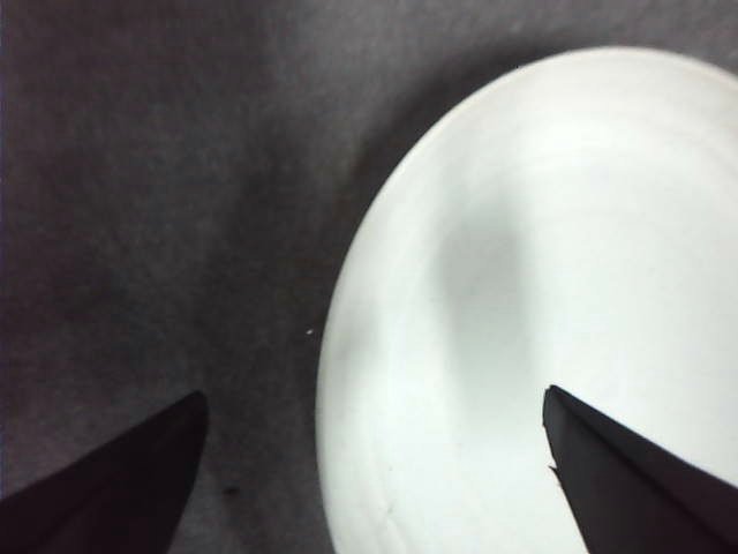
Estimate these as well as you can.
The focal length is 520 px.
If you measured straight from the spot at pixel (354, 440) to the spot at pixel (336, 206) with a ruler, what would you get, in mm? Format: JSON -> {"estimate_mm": 67}
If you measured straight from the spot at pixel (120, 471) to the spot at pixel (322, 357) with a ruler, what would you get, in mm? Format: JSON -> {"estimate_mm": 50}
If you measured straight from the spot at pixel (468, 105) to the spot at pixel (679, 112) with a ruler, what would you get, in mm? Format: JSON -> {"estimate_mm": 80}
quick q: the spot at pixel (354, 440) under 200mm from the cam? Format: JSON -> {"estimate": true}
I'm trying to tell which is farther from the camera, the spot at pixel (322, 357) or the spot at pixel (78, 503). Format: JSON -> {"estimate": "spot at pixel (322, 357)"}
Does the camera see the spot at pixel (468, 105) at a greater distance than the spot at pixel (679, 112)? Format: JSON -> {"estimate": false}
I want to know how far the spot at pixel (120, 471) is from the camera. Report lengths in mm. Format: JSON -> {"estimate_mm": 88}
